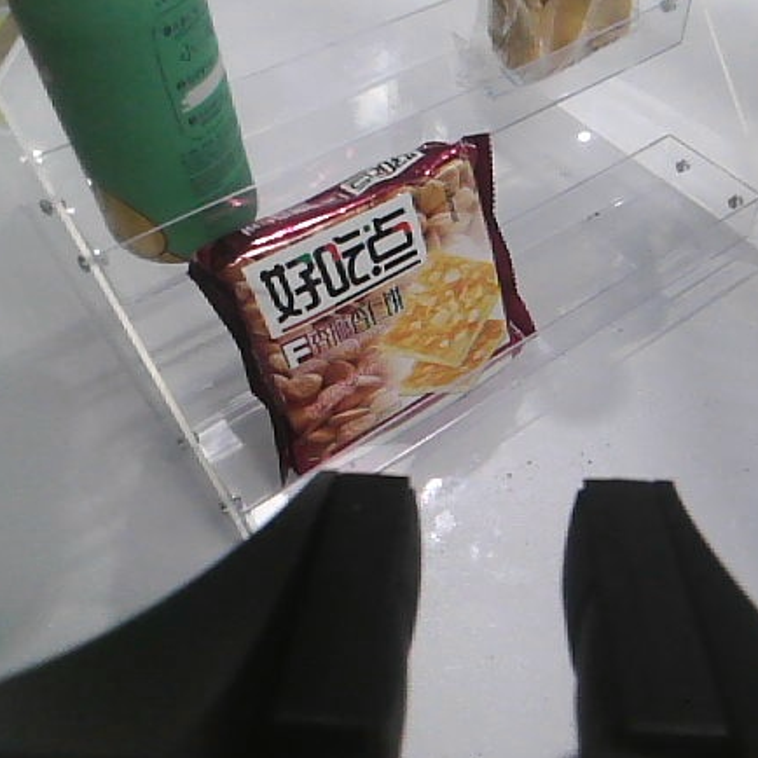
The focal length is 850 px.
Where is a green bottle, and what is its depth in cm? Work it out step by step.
Position in the image: (116, 27)
Endpoints: (60, 117), (224, 73)
Size in the image = √((224 - 60)² + (117 - 73)²) = 170 px
True size ≈ 6.2 cm
Depth = focal length × true size / size in the image = 850 × 6.2 / 170 = 31.0 cm
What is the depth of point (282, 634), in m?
0.081
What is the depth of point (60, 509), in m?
0.411
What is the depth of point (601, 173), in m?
0.574
